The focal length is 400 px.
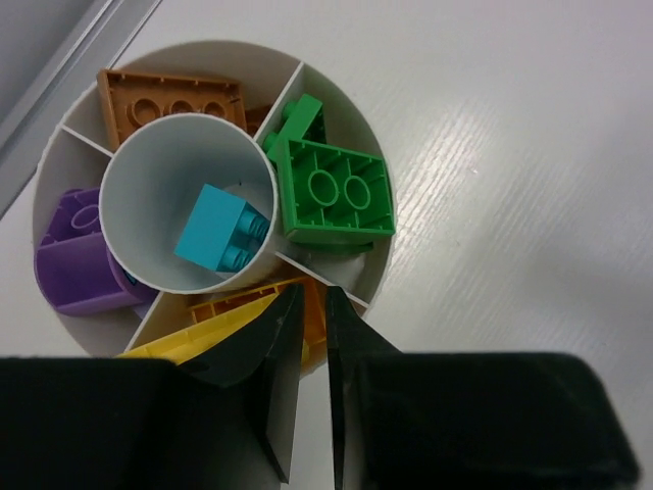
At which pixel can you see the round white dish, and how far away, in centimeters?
(204, 50), 16.8 centimeters

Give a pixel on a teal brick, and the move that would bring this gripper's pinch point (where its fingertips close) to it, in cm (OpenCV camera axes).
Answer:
(222, 229), offset (-3.5, -2.3, 0.8)

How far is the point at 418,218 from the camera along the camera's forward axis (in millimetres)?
248

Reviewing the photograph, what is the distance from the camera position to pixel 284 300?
0.408 ft

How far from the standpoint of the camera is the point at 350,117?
16.4cm

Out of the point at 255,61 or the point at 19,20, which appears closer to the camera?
the point at 255,61

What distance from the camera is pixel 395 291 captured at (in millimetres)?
244

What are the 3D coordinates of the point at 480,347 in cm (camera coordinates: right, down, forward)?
(9.5, 6.3, 23.8)

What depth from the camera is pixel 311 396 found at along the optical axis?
9.43 inches

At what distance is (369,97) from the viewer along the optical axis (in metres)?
0.256

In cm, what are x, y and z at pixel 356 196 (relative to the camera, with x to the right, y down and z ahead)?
(1.2, -1.8, 15.0)

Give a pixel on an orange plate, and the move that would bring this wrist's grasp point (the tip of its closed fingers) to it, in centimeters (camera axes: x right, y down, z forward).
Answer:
[169, 100], offset (-6.3, -8.0, 2.4)

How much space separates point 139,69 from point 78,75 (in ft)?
0.545

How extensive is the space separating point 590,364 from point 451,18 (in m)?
0.238

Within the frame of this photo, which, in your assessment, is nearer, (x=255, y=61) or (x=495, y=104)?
(x=255, y=61)

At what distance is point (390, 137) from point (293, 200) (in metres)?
0.150

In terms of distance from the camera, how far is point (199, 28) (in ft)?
0.874

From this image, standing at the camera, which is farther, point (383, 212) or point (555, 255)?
point (555, 255)

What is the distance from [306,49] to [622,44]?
0.682ft

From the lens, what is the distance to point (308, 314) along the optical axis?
17.0 cm
